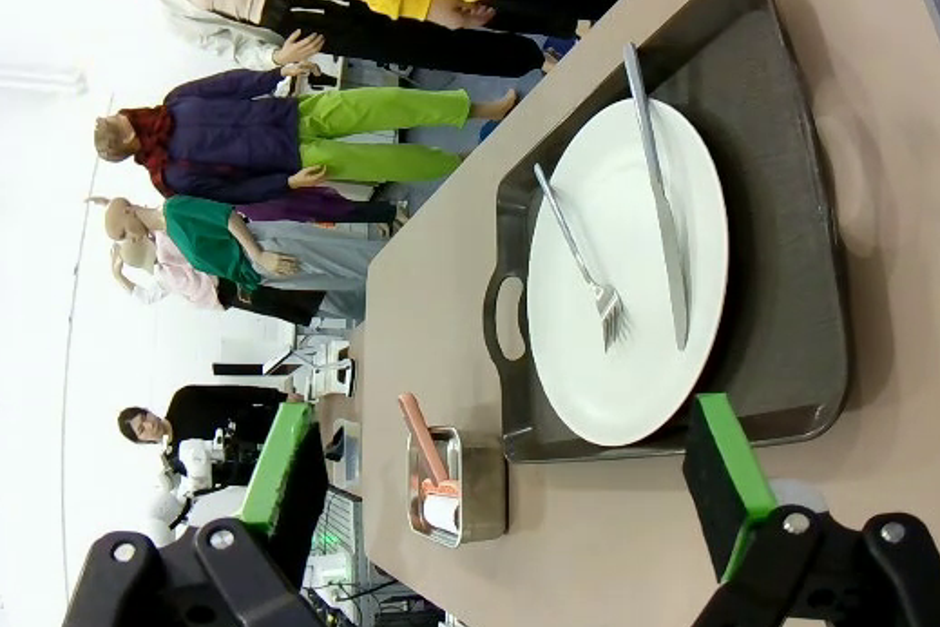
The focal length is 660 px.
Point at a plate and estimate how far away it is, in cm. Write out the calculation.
Location: (613, 395)
Endpoints: (627, 100), (627, 443)
Span in the image = 443 - 100 = 343 px
Actual span ~ 25.2 cm
Depth = focal length * actual span / span in the image = 660 * 25.2 / 343 = 48.5 cm
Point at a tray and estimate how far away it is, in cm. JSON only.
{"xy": [721, 60], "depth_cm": 42.5}
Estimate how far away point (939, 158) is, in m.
0.273
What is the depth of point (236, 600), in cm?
7.9
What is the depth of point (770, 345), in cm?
35.9
